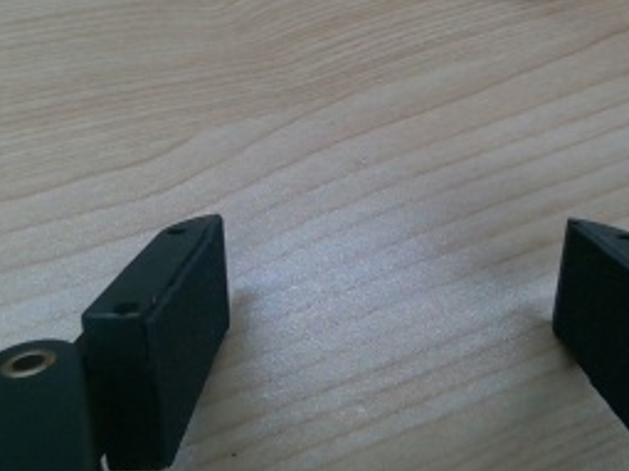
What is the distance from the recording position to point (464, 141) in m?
0.128

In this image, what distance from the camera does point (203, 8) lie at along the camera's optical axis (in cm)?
15.3

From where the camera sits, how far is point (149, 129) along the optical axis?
13.3 centimetres

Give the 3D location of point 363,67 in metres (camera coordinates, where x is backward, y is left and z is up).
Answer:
(-0.140, -0.013, 0.044)

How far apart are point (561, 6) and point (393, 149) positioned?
73 millimetres

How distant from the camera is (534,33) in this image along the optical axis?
14.4 cm

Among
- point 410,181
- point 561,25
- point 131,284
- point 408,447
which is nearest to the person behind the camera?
point 131,284

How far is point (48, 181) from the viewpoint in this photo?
0.126 m

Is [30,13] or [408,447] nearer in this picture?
[408,447]

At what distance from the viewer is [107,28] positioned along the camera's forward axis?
0.150 meters

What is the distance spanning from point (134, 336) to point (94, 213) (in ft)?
0.217

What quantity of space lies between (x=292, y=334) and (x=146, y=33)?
96mm

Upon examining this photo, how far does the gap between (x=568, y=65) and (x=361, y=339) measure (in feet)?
0.308

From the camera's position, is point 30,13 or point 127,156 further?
point 30,13

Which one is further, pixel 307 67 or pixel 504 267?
pixel 307 67

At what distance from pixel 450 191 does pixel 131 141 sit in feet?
0.252

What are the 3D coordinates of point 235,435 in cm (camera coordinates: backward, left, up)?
(-9.9, 1.4, -3.6)

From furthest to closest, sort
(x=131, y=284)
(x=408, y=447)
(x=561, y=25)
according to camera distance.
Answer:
(x=561, y=25), (x=408, y=447), (x=131, y=284)

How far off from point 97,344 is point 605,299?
2.76 inches

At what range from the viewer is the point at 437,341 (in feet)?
0.345

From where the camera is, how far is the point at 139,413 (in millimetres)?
67

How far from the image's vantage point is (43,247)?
11.8 cm

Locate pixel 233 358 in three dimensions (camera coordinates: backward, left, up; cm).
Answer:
(-10.6, 1.6, -2.4)
